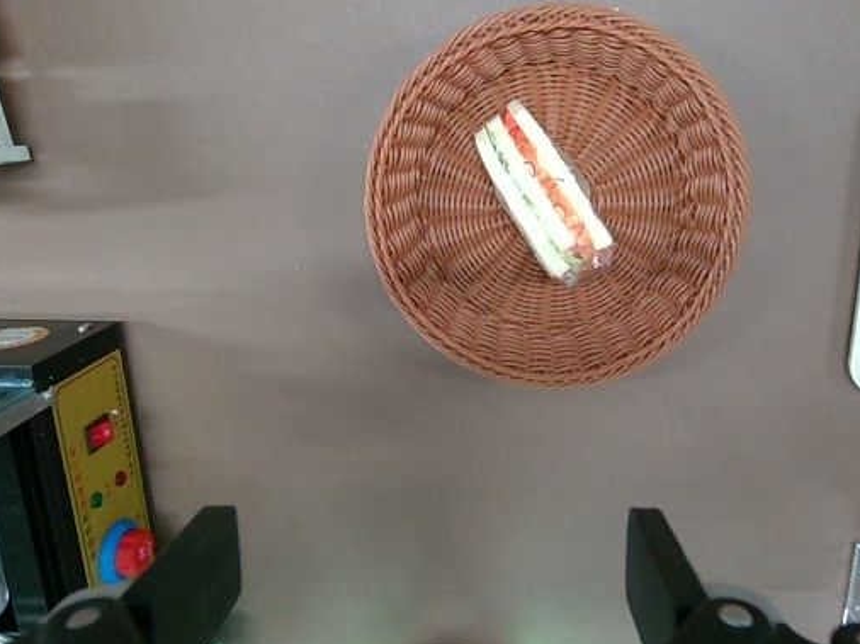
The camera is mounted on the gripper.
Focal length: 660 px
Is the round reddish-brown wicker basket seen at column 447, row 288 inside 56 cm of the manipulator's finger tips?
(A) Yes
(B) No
A
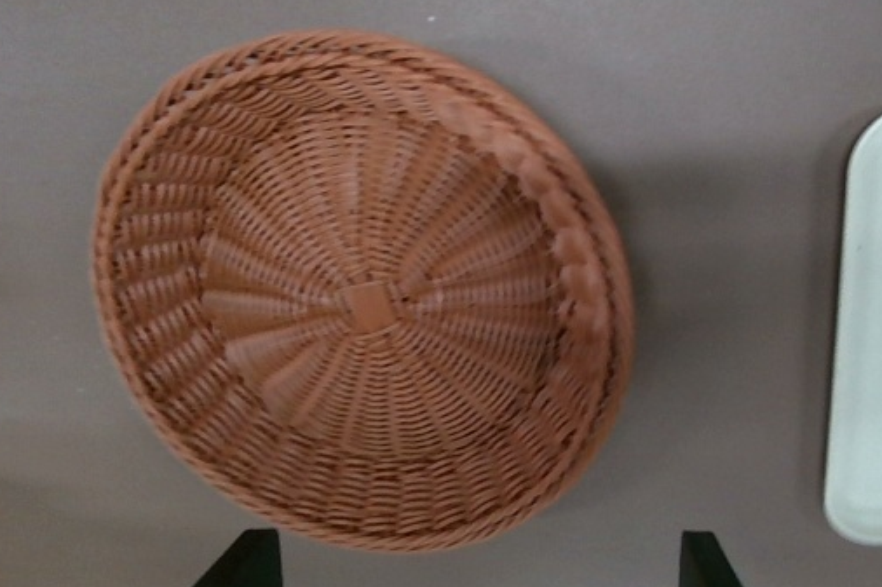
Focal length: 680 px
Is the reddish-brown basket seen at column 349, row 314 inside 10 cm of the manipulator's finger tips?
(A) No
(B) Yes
A
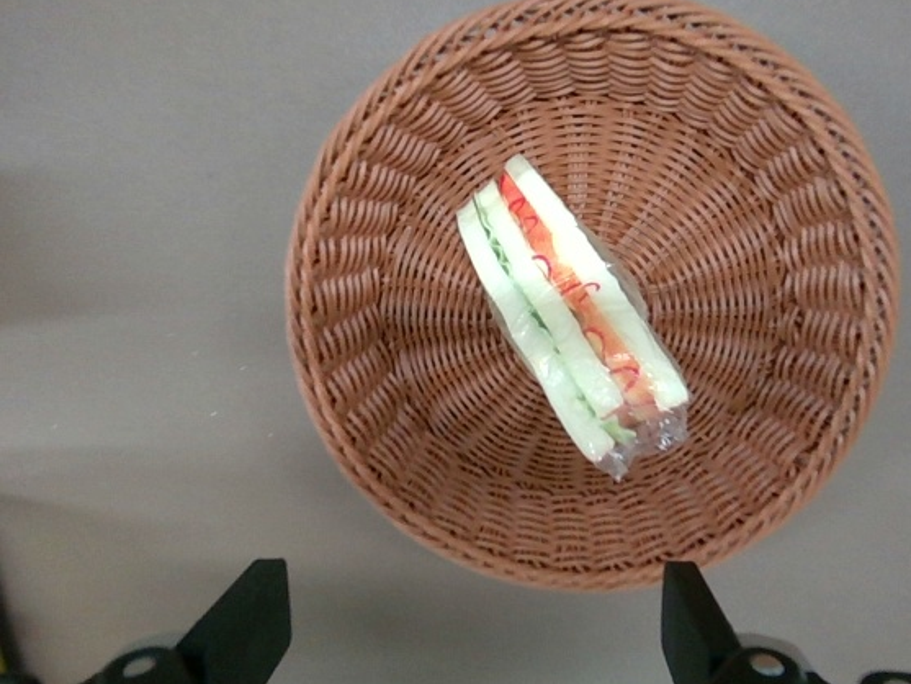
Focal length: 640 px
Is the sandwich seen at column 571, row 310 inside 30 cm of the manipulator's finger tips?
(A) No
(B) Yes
B
